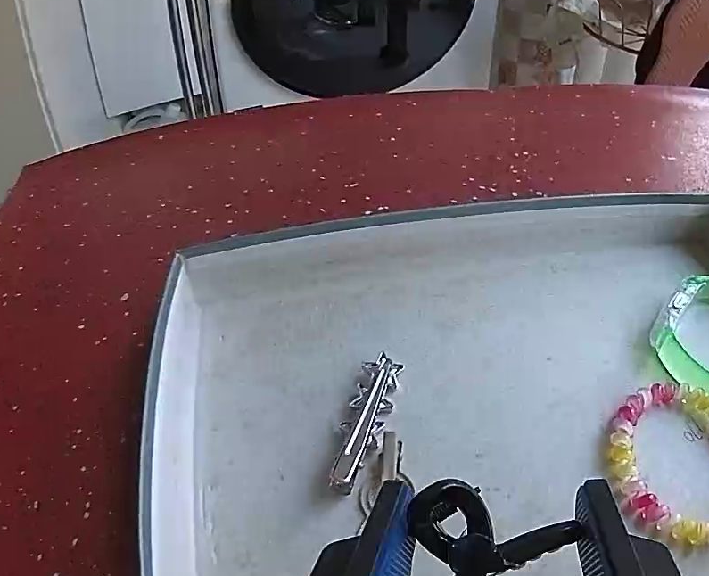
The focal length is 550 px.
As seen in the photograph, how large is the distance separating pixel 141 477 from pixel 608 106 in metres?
0.43

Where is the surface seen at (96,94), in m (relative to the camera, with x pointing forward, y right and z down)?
(1.059, -0.581, -0.421)

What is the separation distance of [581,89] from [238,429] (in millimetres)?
394

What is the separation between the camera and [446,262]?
267 millimetres

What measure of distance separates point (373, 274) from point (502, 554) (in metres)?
0.18

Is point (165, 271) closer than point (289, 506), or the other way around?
point (289, 506)

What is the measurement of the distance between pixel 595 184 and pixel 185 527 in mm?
301

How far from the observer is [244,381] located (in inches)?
9.16

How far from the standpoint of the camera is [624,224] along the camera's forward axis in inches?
10.37

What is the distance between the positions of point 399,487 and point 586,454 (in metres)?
0.11

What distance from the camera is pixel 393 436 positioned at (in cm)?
19.7

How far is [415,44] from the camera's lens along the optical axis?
3.587ft

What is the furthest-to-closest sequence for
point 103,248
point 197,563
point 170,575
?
point 103,248
point 197,563
point 170,575

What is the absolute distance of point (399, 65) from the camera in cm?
112.9

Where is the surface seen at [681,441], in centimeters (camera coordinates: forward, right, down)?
(18.4, 12.8, 6.0)

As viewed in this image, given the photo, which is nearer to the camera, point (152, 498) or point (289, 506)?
point (152, 498)

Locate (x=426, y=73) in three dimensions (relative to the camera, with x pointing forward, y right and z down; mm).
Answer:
(1150, 138, -476)

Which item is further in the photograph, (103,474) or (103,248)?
(103,248)

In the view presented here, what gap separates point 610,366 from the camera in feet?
0.71

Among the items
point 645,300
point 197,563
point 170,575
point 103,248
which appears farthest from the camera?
point 103,248

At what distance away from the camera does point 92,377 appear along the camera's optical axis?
24.9cm

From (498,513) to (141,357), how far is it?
179 mm

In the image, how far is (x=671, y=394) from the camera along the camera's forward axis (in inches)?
7.65
